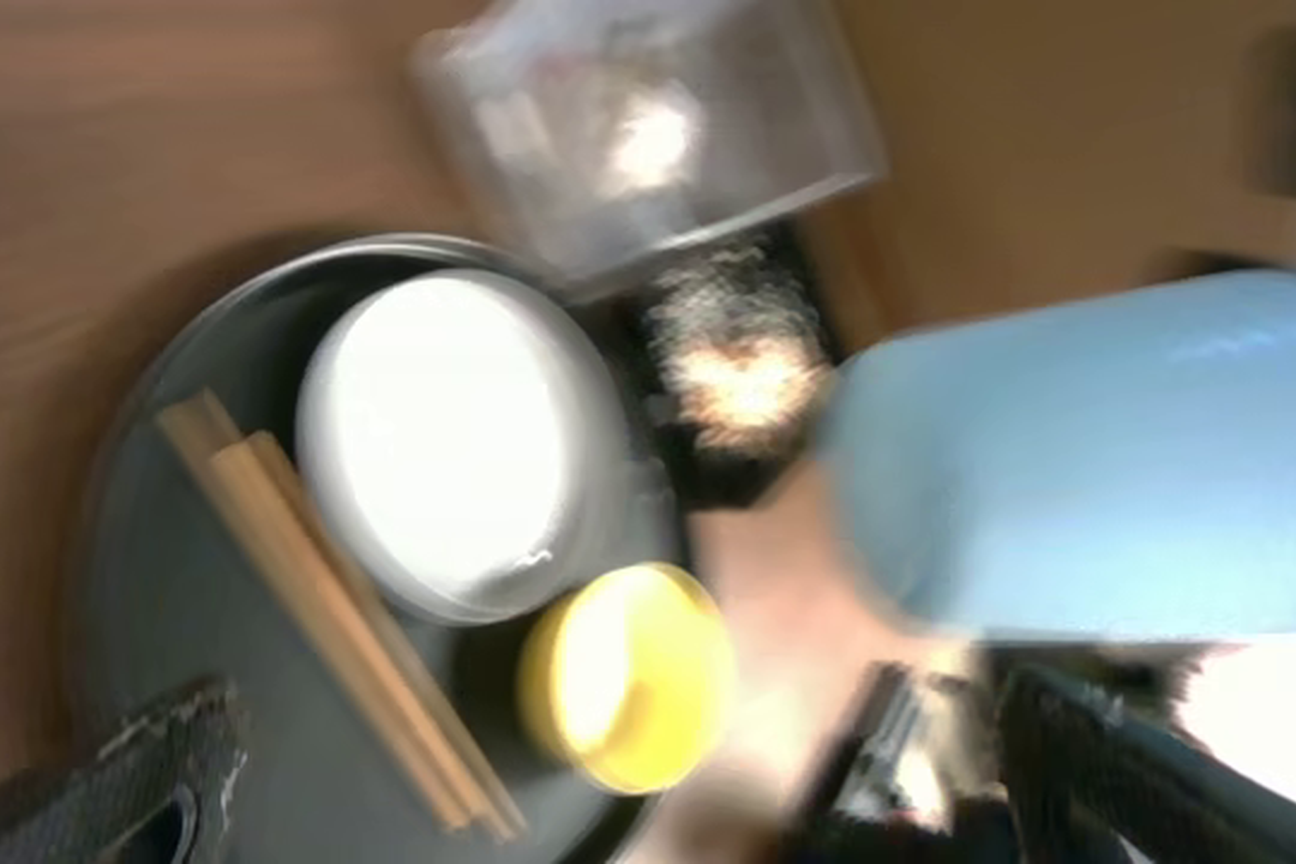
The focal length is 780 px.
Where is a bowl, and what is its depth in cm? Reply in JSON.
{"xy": [627, 673], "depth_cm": 48.3}
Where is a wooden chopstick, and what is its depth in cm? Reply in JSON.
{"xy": [200, 435], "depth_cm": 33.7}
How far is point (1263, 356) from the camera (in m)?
0.127
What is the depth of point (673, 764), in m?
0.436
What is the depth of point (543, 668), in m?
0.416
